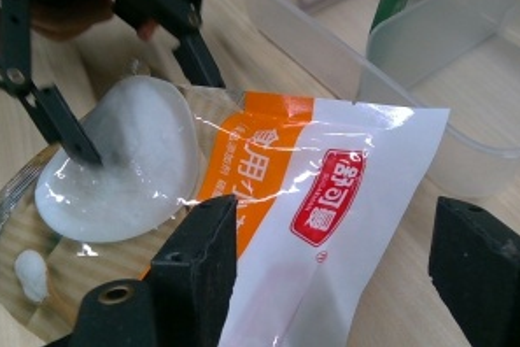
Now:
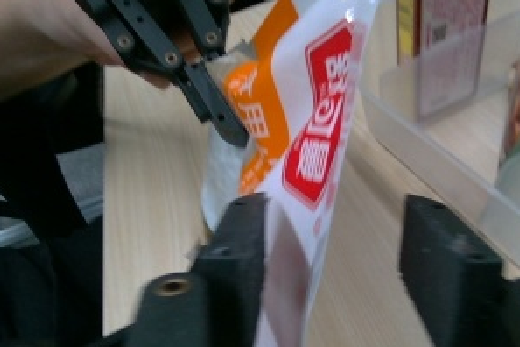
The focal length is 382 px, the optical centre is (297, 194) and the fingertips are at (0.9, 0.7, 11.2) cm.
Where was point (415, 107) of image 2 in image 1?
out of view
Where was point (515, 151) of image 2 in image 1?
[381, 17]
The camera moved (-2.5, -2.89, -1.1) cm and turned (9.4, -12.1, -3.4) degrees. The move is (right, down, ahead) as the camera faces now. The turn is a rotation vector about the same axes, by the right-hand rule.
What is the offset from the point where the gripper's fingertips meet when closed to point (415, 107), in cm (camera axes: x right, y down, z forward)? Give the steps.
Same point in image 1: out of view, so can't triangulate
Depth ≈ 29.8 cm
Right of the camera = (x - centre x) * depth / focal length = (415 - 297) * 29.8 / 382 = 9.2 cm
Down from the camera = (y - centre y) * depth / focal length = (107 - 194) * 29.8 / 382 = -6.8 cm
From the fingertips = (right, down, depth) - fingertips = (9.2, -6.8, 29.8) - (0.9, 0.7, 11.2) = (8.3, -7.5, 18.6) cm
Between the fingers? no
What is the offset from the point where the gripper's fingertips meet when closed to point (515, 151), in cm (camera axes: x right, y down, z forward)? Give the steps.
Same point in image 1: (381, 17)
Lens distortion: small
Without the rotation = (381, 17) rotated by (-9.4, 12.1, 3.4) degrees = (472, 86)
Disparity in y = 86 - 151 = -65 px
Pixels from centre = 86 - 194 = -108 px
Depth = (focal length * move down - pixels from centre * move ahead) / disparity = (382 * (-2.89) - (-108) * (-1.1)) / (-65) = (-1103.98 - 118.8) / (-65) = -1222.78 / (-65) = 18.8 cm
Right of the camera = (x - centre x) * depth / focal length = (515 - 297) * 18.8 / 382 = 10.7 cm
Down from the camera = (y - centre y) * depth / focal length = (151 - 194) * 18.8 / 382 = -2.1 cm
From the fingertips = (right, down, depth) - fingertips = (10.7, -2.1, 18.8) - (0.9, 0.7, 11.2) = (9.8, -2.8, 7.6) cm
Between the fingers? no
